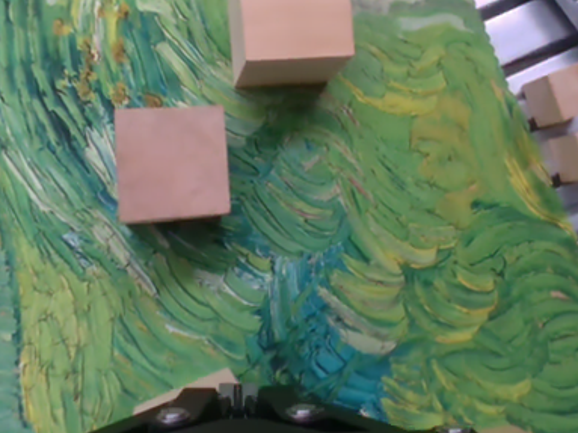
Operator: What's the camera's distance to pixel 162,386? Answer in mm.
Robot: 400 millimetres
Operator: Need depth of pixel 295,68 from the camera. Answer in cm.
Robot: 38.6 centimetres
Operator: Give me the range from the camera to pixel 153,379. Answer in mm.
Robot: 401 millimetres
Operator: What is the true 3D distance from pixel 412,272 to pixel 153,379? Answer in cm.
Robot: 17.3 centimetres
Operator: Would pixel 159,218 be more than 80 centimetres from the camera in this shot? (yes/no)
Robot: No
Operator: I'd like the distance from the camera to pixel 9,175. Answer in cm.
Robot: 39.0 centimetres
